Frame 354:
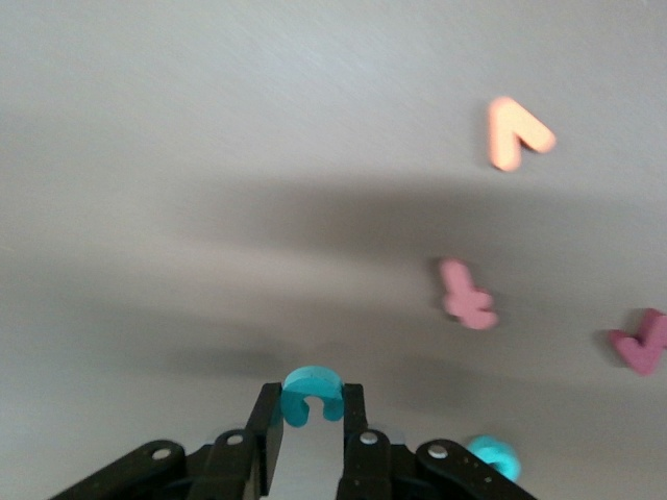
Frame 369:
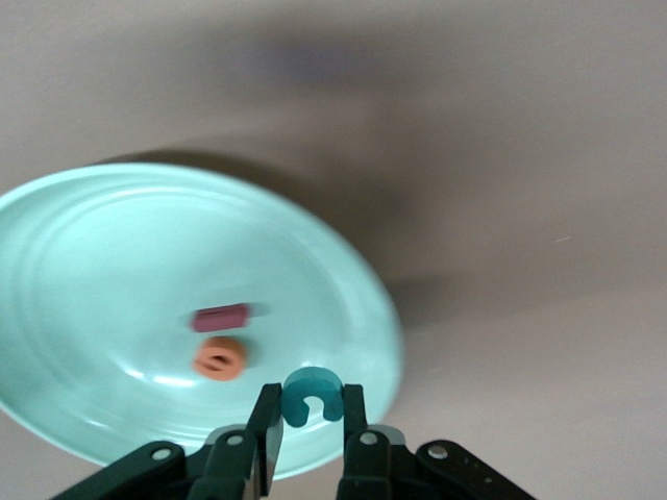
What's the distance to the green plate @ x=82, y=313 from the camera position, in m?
roughly 0.191 metres
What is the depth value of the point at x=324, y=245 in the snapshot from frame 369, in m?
roughly 0.159 metres
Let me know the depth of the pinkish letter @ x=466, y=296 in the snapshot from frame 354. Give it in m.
roughly 0.172 metres
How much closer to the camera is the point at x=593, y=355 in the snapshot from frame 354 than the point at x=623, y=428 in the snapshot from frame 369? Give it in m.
0.075 metres
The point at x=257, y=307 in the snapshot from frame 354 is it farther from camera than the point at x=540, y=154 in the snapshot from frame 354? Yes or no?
yes
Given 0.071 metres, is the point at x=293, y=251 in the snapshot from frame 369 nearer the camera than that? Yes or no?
no
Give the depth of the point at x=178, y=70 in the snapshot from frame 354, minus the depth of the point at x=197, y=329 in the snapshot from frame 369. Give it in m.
-0.033 metres
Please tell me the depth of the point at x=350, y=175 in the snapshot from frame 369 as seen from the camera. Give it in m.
roughly 0.164 metres
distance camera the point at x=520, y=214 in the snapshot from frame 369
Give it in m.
roughly 0.175 metres
